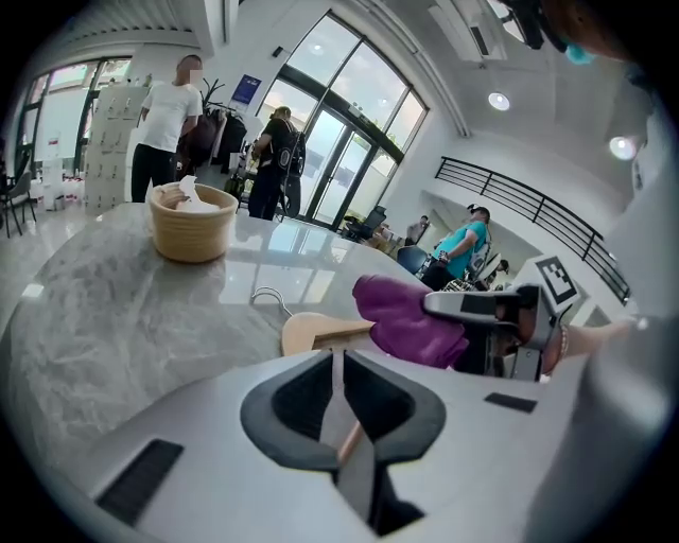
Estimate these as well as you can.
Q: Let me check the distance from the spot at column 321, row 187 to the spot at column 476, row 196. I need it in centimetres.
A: 397
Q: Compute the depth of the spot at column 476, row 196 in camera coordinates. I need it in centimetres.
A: 318
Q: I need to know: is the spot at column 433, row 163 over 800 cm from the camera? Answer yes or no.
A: No
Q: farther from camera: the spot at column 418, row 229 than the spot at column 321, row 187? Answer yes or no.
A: Yes
